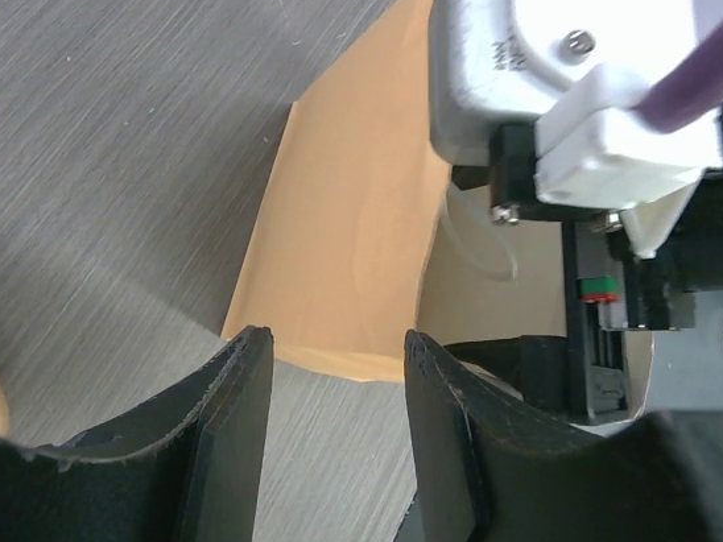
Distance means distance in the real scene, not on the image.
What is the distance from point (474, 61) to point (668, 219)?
70 millimetres

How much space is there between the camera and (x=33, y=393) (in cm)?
33.8

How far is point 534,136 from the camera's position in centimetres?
10.0

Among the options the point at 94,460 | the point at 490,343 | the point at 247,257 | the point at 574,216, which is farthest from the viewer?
the point at 247,257

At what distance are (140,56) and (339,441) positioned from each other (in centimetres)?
34.8

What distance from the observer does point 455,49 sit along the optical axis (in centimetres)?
9.7

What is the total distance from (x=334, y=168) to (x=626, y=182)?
204mm

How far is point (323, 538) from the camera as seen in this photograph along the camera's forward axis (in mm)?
426

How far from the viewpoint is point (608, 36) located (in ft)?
0.314

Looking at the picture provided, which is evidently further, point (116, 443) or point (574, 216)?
point (574, 216)

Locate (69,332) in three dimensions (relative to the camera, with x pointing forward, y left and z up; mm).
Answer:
(351, 203, -43)

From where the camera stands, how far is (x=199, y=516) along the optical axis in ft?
0.240

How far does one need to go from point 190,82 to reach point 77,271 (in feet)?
0.560

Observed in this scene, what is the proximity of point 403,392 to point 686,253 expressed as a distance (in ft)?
1.139

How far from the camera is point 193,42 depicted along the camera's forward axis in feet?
1.347

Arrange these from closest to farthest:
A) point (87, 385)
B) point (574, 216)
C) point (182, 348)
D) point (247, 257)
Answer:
point (574, 216)
point (87, 385)
point (182, 348)
point (247, 257)

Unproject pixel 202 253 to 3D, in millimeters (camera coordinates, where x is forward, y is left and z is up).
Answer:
(400, 124, 13)

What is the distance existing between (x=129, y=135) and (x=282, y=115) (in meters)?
0.126

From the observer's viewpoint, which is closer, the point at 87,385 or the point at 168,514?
the point at 168,514

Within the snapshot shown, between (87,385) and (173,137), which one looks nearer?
(87,385)

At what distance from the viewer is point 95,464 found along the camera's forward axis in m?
0.042

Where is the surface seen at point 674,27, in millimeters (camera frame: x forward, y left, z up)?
(98, -59, 46)

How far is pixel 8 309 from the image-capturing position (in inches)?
13.20
